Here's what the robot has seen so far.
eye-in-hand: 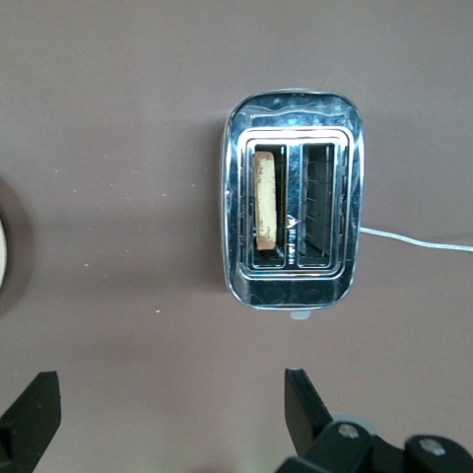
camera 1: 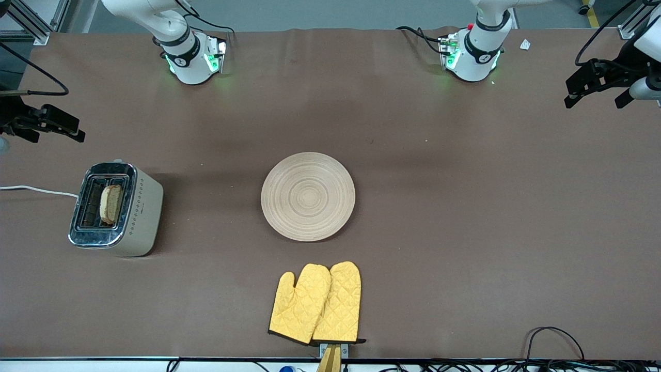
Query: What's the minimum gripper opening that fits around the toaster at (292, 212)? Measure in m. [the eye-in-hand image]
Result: I'd say 0.157 m.
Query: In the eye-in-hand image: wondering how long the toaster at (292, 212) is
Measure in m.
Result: Maybe 0.246 m.
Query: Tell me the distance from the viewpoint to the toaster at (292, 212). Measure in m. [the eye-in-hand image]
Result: I'd estimate 0.426 m.
